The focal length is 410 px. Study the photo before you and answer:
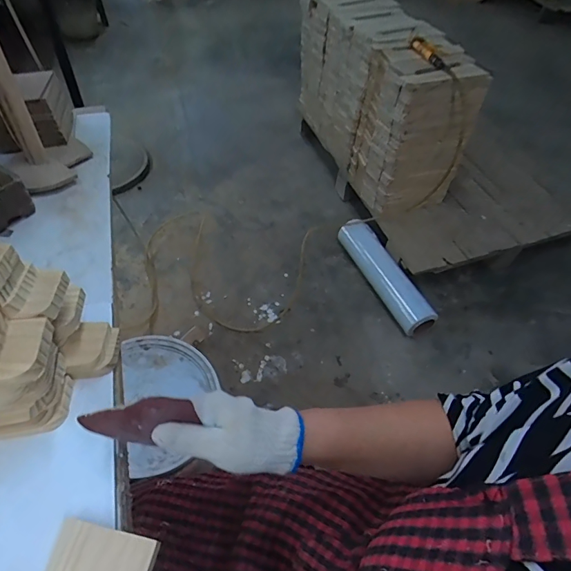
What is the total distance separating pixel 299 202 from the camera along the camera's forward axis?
162.4cm

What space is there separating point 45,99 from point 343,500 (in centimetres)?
70.8

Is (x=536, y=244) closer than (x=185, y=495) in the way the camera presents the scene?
No

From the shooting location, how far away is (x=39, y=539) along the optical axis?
0.319 meters

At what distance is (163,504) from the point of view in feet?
1.631

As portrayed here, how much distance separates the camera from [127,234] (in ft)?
4.587

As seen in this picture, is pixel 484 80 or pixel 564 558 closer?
pixel 564 558

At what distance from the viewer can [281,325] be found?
4.167ft

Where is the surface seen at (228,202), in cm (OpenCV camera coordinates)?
(-25.0, -35.6, 178.1)

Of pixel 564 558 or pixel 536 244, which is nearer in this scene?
pixel 564 558

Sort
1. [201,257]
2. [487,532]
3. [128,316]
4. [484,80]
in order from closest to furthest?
[487,532] < [484,80] < [128,316] < [201,257]

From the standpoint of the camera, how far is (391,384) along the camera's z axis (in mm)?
1169

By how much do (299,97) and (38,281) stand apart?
68.23 inches

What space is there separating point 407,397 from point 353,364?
174mm

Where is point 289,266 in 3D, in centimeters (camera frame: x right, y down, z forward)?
(1.3, -6.5, 141.9)

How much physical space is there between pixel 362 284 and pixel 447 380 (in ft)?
1.288

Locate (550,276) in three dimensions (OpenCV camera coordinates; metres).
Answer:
(0.881, -0.027, 1.400)

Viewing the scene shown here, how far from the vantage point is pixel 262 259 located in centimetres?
145.0

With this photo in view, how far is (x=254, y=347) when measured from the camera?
122.0 centimetres

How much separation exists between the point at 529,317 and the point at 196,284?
1.087m

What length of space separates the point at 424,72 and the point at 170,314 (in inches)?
39.89

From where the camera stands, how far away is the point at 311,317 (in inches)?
50.15

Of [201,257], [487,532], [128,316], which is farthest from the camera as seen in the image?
[201,257]
